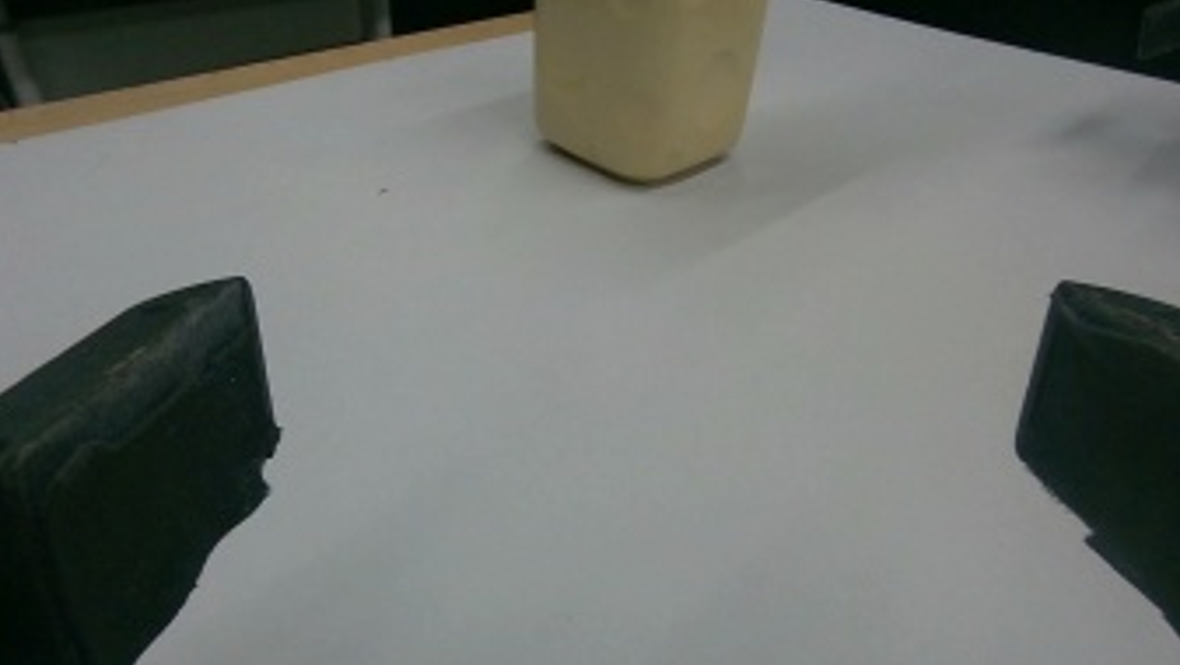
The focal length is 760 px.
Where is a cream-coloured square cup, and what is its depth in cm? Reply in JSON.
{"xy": [656, 36], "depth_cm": 29.9}
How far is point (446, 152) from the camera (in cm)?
36.6
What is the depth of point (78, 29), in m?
1.427
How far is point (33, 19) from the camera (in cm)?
140.7
